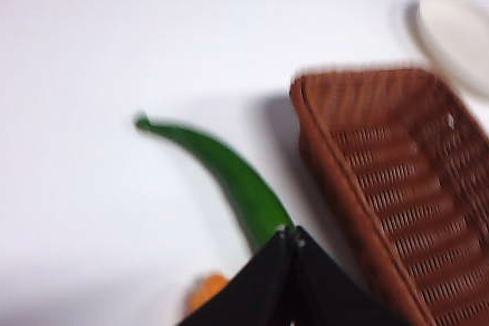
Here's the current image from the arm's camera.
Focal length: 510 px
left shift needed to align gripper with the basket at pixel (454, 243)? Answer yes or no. no
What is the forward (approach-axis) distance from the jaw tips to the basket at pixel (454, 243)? That'd be 266 millimeters.
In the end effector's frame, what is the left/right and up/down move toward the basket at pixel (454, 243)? It's 142 millimeters right and 165 millimeters down in the gripper's frame.
